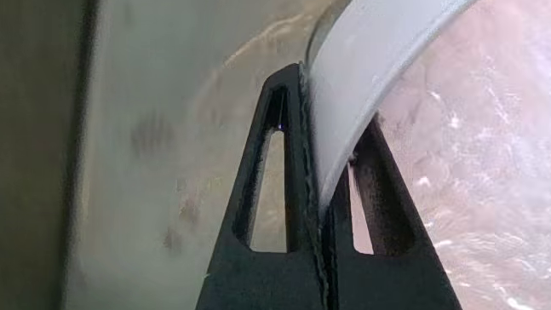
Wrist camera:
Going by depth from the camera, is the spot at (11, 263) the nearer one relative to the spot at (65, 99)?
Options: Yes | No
Yes
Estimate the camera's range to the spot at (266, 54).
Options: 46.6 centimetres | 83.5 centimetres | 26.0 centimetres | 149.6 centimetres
46.6 centimetres
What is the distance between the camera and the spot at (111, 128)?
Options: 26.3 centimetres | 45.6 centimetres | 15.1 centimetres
45.6 centimetres
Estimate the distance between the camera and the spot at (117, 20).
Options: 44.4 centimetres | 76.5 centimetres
44.4 centimetres
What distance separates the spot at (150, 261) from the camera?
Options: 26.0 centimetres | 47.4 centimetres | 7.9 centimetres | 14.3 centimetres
47.4 centimetres
